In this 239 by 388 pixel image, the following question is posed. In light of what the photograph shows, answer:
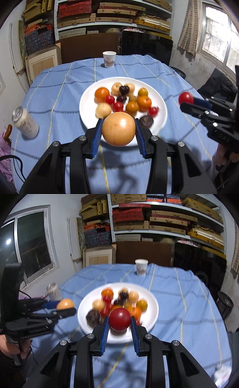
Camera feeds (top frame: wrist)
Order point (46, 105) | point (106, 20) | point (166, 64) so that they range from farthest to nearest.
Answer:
1. point (166, 64)
2. point (106, 20)
3. point (46, 105)

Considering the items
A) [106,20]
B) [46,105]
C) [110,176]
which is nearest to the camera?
[110,176]

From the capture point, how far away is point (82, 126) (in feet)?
0.753

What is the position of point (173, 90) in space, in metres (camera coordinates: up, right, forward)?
(0.038, 0.257, 0.376)

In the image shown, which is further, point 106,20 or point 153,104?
point 106,20

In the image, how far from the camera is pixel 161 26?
1.049 m

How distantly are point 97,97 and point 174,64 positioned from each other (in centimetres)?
179.8

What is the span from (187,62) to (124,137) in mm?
1737

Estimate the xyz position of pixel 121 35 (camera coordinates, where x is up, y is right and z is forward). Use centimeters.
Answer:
(90.3, 4.1, 109.0)

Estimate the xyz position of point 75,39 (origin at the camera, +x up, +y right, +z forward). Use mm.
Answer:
(790, -578, 948)

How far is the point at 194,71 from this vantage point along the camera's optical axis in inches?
41.88

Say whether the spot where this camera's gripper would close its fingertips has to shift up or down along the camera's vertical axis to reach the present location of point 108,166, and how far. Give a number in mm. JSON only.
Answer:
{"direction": "down", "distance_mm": 115}

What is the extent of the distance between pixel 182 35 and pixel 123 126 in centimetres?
177.0

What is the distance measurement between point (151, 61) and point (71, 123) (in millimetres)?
638

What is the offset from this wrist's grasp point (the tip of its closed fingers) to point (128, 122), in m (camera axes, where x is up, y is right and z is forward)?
(0.007, 0.011, -0.029)

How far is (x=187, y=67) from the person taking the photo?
1.206 meters

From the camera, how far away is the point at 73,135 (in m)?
0.204

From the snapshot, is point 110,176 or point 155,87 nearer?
point 110,176

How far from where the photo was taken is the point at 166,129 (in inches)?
9.22

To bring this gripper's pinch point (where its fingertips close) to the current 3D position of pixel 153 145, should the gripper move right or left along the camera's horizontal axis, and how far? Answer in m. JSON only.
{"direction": "right", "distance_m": 0.032}

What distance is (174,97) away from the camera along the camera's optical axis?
1.130 ft

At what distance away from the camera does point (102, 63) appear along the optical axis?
53.4 centimetres

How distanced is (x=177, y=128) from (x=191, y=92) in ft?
0.856

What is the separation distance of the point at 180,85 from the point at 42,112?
0.623 metres

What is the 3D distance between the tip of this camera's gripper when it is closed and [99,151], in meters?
0.113

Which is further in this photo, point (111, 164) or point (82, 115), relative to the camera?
point (82, 115)

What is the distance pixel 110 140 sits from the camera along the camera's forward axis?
0.095 m
